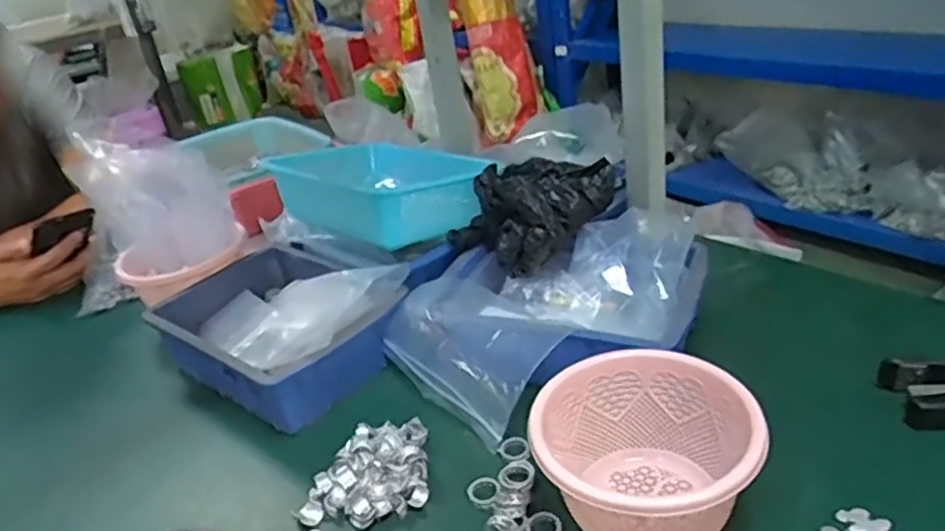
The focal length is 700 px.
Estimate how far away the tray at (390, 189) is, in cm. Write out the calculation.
Edges: (260, 165), (476, 197)
Real span ≈ 25.6 cm
Span in the image = √((476 - 260)² + (197 - 165)²) = 218 px
Distance = focal length × real span / span in the image = 700 × 25.6 / 218 = 82.2 cm
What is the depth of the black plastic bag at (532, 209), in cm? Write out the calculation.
Edges: (448, 241), (615, 168)
Real span ≈ 19.6 cm
Span in the image = √((615 - 448)² + (241 - 168)²) = 182 px
Distance = focal length × real span / span in the image = 700 × 19.6 / 182 = 75.4 cm
